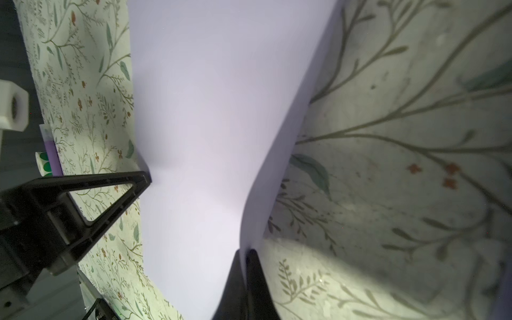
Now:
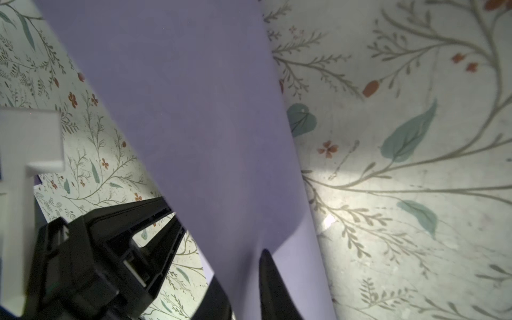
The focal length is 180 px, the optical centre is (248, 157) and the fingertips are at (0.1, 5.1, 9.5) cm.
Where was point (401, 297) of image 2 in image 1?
[317, 284]
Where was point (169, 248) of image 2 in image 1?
[105, 218]
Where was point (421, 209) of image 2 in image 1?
[311, 163]
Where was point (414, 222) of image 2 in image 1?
[308, 179]
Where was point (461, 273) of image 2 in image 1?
[366, 243]
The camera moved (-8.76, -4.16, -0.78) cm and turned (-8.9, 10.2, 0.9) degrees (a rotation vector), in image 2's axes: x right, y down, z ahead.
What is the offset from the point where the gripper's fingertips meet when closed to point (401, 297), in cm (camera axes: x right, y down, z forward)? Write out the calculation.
Match in image 1: (317, 284)
Lens distortion: small
With the camera's turn undone = (317, 284) rotated by (8.9, -10.2, -0.9) degrees = (279, 241)
Parallax in x = 279 − 401 = -122 px
Pixels from centre = 279 − 248 = 31 px
Depth = (focal length × move right − pixels from centre × move ahead) ÷ parallax = (180 × (-8.76) − 31 × (-0.78)) ÷ (-122) = (-1576.8 − (-24.18)) ÷ (-122) = -1552.62 ÷ (-122) = 12.7 cm
Right of the camera ≈ 10.9 cm
Down from the camera ≈ 9.2 cm
From the fingertips = (right, down, depth) − fingertips = (10.9, 9.2, 12.7) − (0.1, 5.1, 9.5) = (10.8, 4.1, 3.2) cm
Between the fingers? no
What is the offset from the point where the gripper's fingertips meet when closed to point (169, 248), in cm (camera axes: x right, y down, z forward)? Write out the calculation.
Match in image 1: (105, 218)
Lens distortion: small
With the camera's turn undone = (105, 218) rotated by (8.9, -10.2, -0.9) degrees = (53, 199)
Parallax in x = 53 − 169 = -116 px
Pixels from centre = 53 − 248 = -195 px
Depth = (focal length × move right − pixels from centre × move ahead) ÷ parallax = (180 × (-8.76) − (-195) × (-0.78)) ÷ (-116) = (-1576.8 − 152.1) ÷ (-116) = -1728.9 ÷ (-116) = 14.9 cm
Right of the camera ≈ -6.6 cm
Down from the camera ≈ 7.1 cm
From the fingertips = (right, down, depth) − fingertips = (-6.6, 7.1, 14.9) − (0.1, 5.1, 9.5) = (-6.7, 2.0, 5.4) cm
Between the fingers? no
